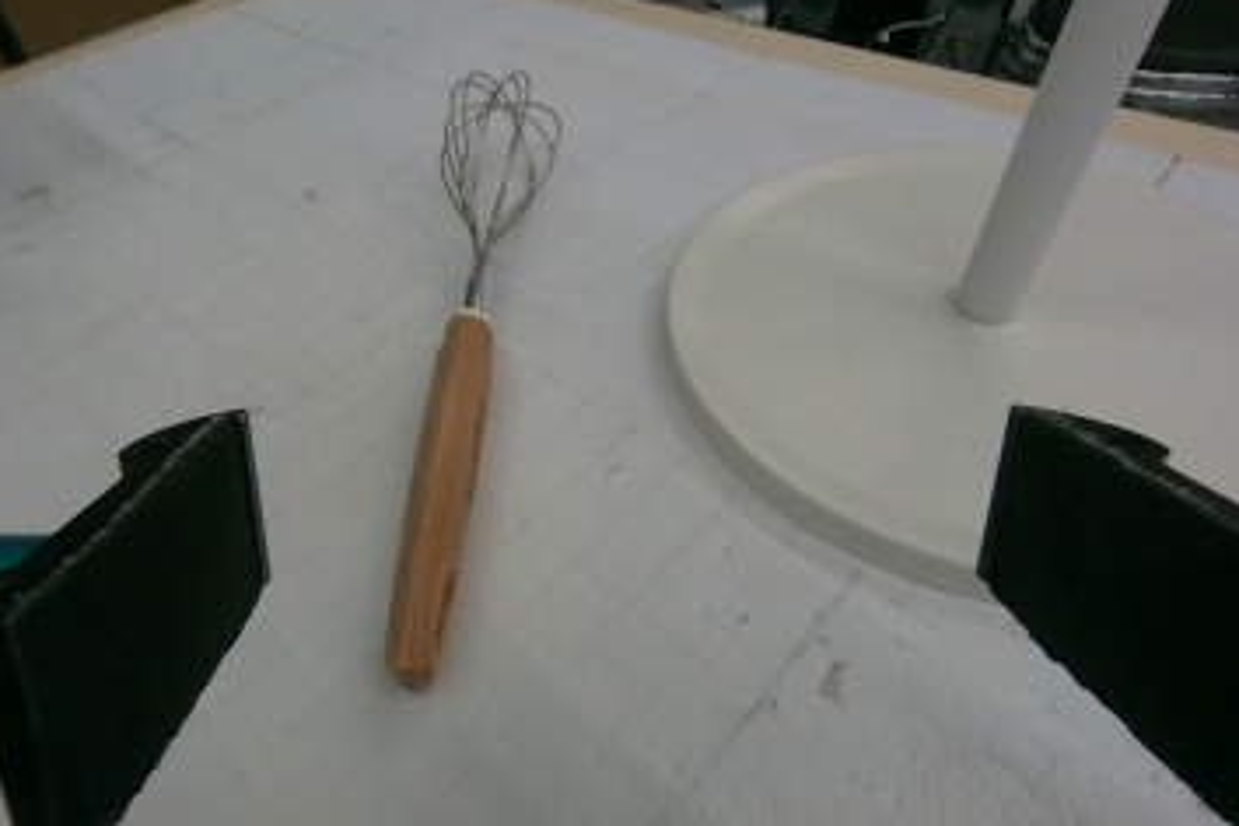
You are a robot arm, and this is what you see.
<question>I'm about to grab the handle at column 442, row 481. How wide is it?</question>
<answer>Around 1.6 cm, I'd say.</answer>
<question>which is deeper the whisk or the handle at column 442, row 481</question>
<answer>The whisk is more distant.</answer>
